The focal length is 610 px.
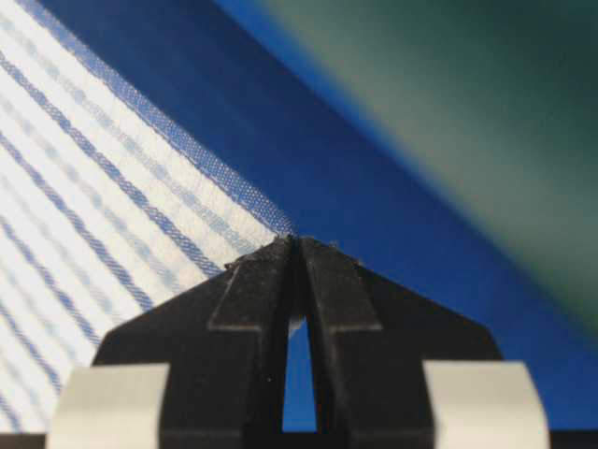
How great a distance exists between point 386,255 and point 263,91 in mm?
113

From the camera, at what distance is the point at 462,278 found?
0.29 m

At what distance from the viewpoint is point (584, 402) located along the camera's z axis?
10.36 inches

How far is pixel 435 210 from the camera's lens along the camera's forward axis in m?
0.30

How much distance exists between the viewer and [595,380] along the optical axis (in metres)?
0.27

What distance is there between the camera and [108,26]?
1.137ft

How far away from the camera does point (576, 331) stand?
0.28m

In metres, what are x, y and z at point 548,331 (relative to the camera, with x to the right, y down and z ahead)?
(0.115, 0.045, 0.277)

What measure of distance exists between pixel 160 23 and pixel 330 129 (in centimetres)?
11.8

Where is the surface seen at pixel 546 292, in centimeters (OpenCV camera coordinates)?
(11.7, 2.8, 28.4)

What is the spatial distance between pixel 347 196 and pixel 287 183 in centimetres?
3.1

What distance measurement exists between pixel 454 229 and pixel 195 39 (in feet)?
0.58

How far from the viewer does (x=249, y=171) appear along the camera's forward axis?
1.014ft

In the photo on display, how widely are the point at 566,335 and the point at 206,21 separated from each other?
251 millimetres

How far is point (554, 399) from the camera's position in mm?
264

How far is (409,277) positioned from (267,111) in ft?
0.38

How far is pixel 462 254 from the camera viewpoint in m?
0.29

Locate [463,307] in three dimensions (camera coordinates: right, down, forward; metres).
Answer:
(0.078, 0.034, 0.282)
